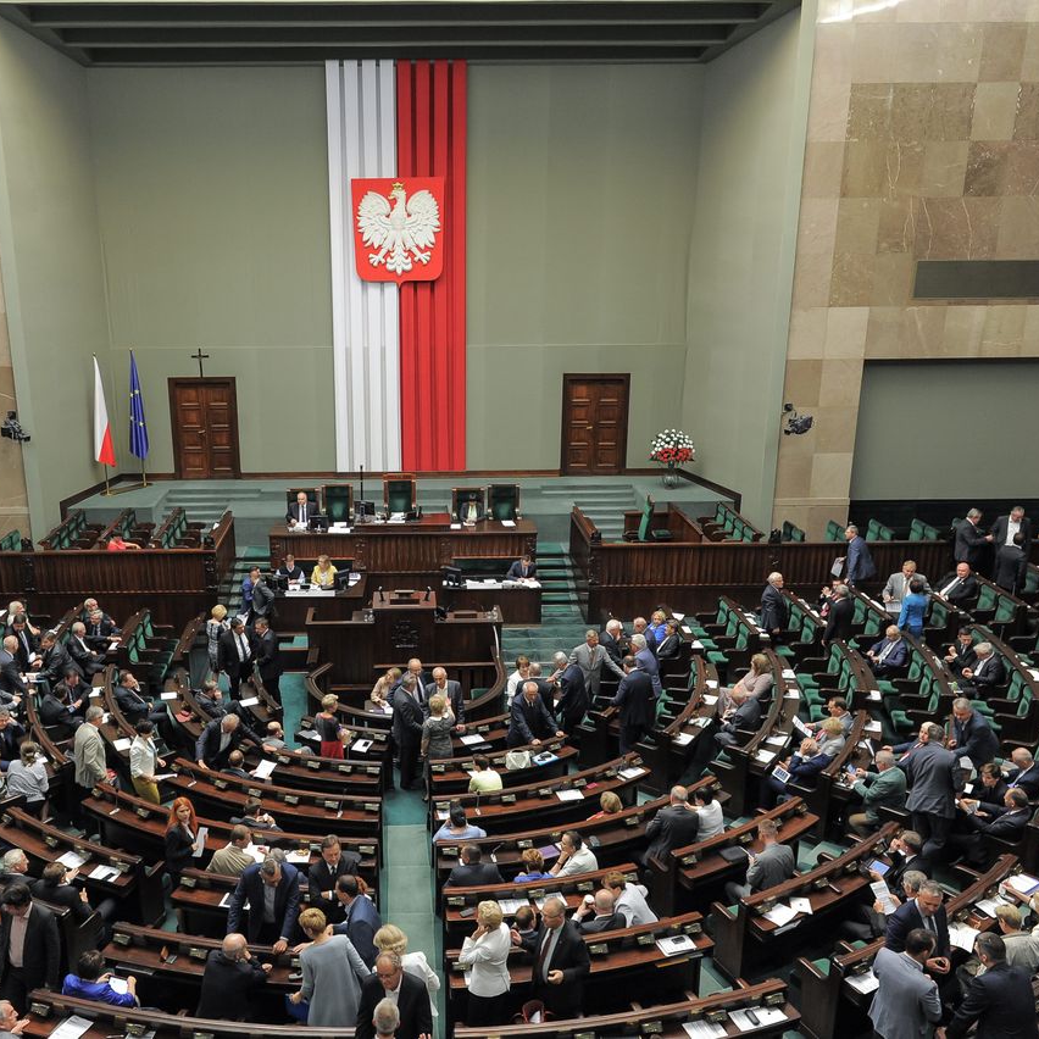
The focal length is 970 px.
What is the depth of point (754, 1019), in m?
5.78
